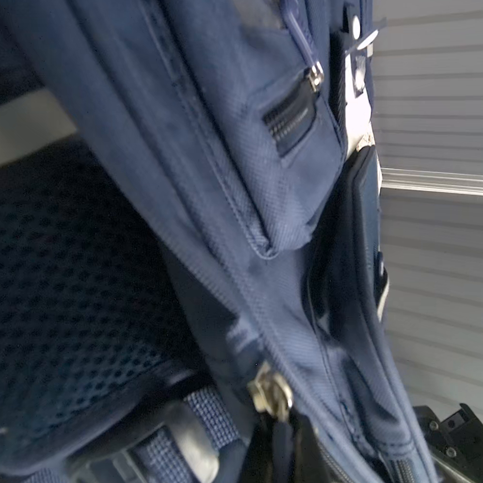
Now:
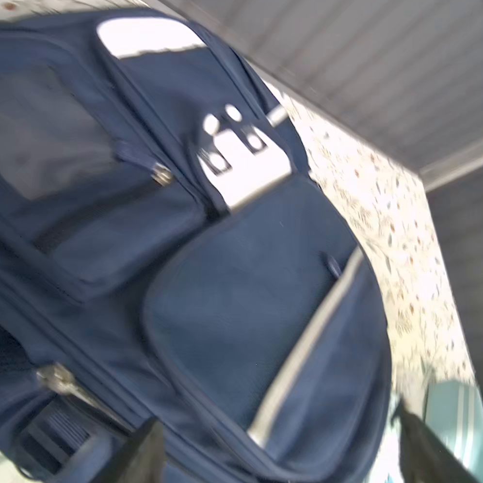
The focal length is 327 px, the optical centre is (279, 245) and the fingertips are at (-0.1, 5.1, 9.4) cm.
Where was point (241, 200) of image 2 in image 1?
[354, 147]
